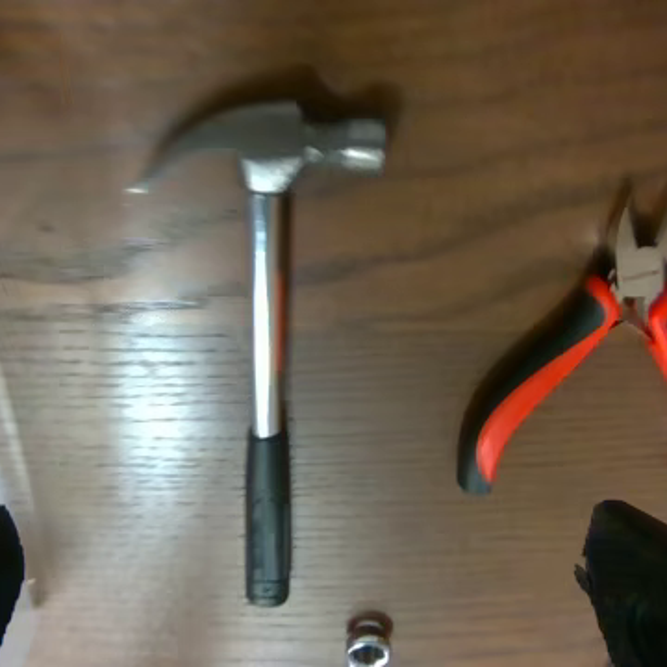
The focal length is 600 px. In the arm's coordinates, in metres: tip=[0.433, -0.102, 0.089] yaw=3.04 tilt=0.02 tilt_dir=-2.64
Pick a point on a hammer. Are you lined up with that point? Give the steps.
Hammer: pixel (265, 132)
Where the gripper would land: (288, 315)
Gap right in the picture ~ -0.005 m
Gap up in the picture ~ 0.054 m
Picture right, in the arm's axes = (cos(yaw), sin(yaw)) = (cos(3.04), sin(3.04)) = (-0.995, 0.101)
Picture up, in the arm's axes = (-sin(yaw), cos(yaw)) = (-0.101, -0.995)
Move = gap right * picture right + gap up * picture up = -0.005 * (-0.995, 0.101) + 0.054 * (-0.101, -0.995) = (0.000, -0.054) m
Target = tip + move = (0.433, -0.102) + (0.000, -0.054) = (0.433, -0.156) m
Distance to move = sqrt(0.000**2 + (-0.054)**2) = 0.054 m
Lined up (within 0.02 m)? 0.054 >= 0.02, so no
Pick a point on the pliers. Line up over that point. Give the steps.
Pliers: pixel (627, 293)
Where the gripper would land: (288, 315)
Gap right in the picture ~ 0.099 m
Gap up in the picture ~ 0.009 m
Picture right, in the arm's axes = (cos(yaw), sin(yaw)) = (cos(3.04), sin(3.04)) = (-0.995, 0.101)
Picture up, in the arm's axes = (-sin(yaw), cos(yaw)) = (-0.101, -0.995)
Move = gap right * picture right + gap up * picture up = 0.099 * (-0.995, 0.101) + 0.009 * (-0.101, -0.995) = (-0.099, 0.001) m
Target = tip + move = (0.433, -0.102) + (-0.099, 0.001) = (0.334, -0.101) m
Distance to move = sqrt((-0.099)**2 + 0.001**2) = 0.099 m
Lined up to begin with (within 0.02 m)? 0.099 >= 0.02, so no
